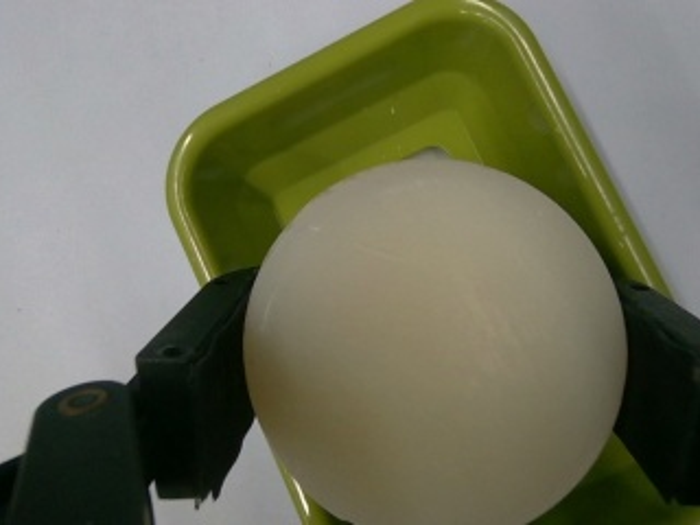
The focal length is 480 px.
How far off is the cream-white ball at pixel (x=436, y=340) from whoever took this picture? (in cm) 7.2
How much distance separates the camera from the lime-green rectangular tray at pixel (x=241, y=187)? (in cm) 12.8
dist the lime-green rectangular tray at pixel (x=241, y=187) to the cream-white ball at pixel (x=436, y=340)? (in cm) 7.7
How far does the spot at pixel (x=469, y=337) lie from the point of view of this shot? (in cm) 7.1
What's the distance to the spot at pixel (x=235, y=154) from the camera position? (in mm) 120
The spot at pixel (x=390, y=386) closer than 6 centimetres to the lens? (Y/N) N.
